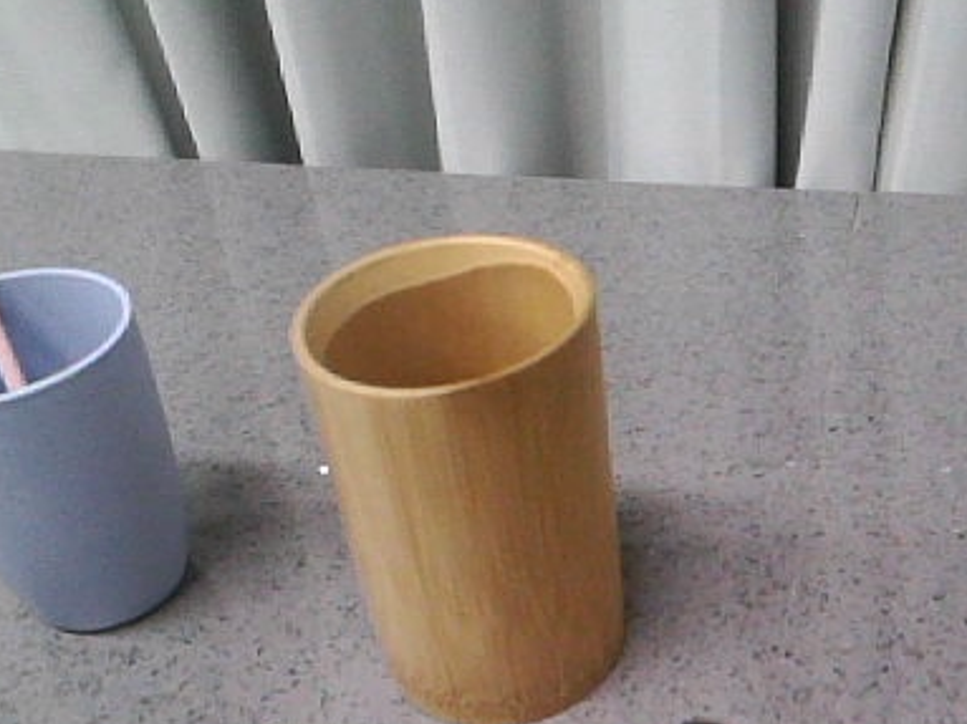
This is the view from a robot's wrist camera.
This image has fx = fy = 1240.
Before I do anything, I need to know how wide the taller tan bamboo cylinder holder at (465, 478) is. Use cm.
7.6 centimetres

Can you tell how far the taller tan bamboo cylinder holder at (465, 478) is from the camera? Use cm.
31.6 centimetres

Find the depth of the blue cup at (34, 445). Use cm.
35.9 centimetres

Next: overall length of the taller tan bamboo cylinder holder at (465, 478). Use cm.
14.6 centimetres

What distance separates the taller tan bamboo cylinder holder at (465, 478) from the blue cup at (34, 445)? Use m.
0.137 metres

